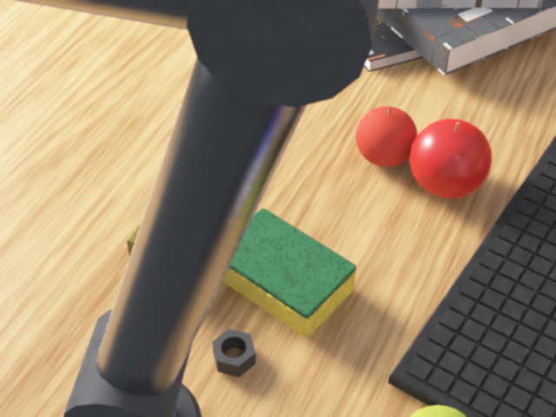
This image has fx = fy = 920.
Not the pixel distance, the real one: how far is the sponge at 289,273 from the nut at 234,342? -> 74 mm
I need the actual distance from the surface at 491,353 to the surface at 385,7, not the on-screen one. -> 427 mm
Find the depth of the nut at 234,342. -> 754 mm
How far away does the sponge at 289,273 sit from the point where this was shot? -> 770 mm
Range to the surface at 267,32? -> 346 mm
farther from camera: the surface at 60,1 than the surface at 234,373? (Y/N) -> N
Give me the direct distance from the surface at 298,169 to the surface at 234,373. -> 242 mm
Which is farther from the spot the photo was taken from, the surface at 491,353 or the surface at 385,7? -> The surface at 385,7
